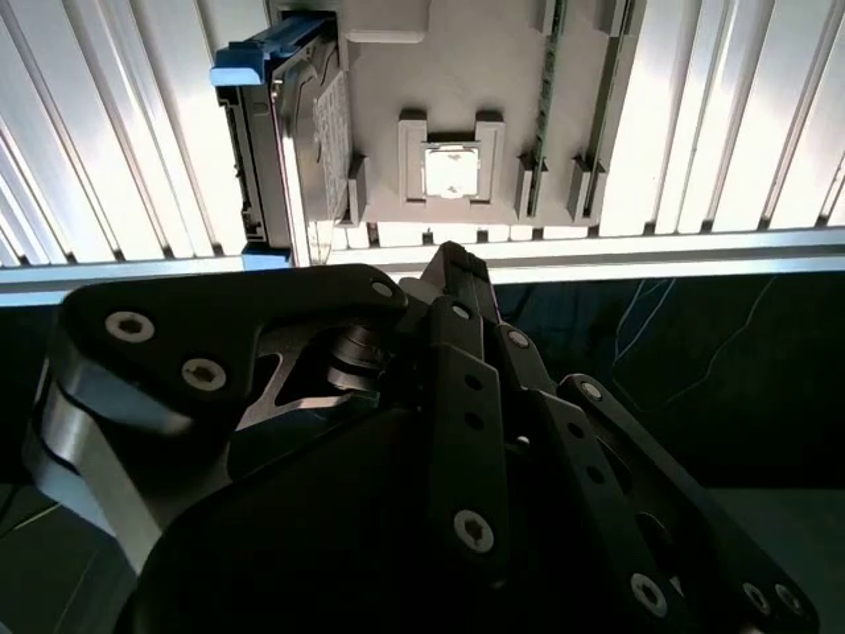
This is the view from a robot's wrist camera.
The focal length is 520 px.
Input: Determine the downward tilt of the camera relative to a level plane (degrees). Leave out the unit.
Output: 54
